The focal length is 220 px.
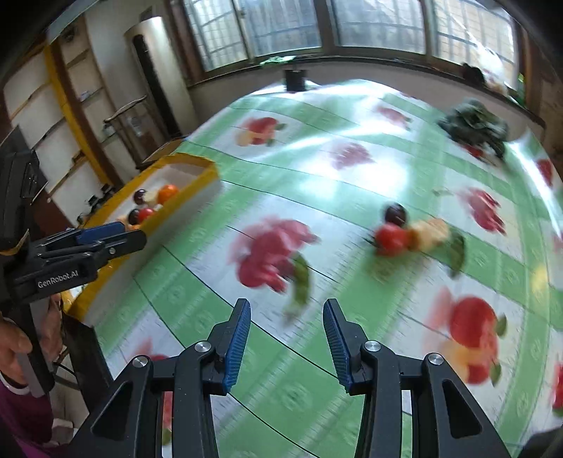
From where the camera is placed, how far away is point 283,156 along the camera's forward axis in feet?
1.087

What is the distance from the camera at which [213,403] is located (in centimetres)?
13.3

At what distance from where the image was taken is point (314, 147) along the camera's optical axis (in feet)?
1.090

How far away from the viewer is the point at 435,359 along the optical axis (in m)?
0.061

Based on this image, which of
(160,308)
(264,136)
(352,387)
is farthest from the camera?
(264,136)

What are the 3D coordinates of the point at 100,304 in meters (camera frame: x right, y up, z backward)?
(-0.229, -0.068, -0.194)

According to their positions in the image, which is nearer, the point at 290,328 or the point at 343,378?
the point at 343,378

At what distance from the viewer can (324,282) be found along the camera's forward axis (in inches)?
7.21

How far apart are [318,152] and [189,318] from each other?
294 millimetres

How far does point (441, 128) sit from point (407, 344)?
0.479 m

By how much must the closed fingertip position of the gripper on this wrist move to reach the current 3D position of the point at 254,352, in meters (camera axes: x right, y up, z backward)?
(-0.024, -0.044, -0.027)

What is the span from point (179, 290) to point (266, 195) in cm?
15.7

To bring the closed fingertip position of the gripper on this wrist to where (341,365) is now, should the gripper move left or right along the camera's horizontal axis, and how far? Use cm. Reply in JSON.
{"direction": "right", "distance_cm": 2.3}

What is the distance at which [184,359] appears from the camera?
6.7 centimetres

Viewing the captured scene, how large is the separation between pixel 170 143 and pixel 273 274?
1818mm

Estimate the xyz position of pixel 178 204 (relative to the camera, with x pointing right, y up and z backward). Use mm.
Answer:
(-133, 58, -249)

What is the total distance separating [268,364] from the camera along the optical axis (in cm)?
14.9

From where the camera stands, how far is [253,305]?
182mm

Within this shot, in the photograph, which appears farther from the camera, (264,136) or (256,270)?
(264,136)

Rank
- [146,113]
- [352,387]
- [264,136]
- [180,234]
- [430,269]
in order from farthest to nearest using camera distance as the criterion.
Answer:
[146,113], [264,136], [180,234], [430,269], [352,387]

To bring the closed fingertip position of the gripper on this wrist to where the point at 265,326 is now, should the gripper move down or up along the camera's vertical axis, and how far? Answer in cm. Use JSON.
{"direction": "down", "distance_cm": 2.5}

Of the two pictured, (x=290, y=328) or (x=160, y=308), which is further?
(x=160, y=308)

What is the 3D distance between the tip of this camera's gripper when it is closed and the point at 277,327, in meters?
0.045

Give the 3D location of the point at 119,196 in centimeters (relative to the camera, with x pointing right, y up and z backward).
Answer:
(-31.0, 10.3, -31.6)

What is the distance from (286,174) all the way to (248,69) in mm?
1542

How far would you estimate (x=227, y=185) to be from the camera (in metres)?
0.309

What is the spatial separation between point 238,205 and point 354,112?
1.063 ft
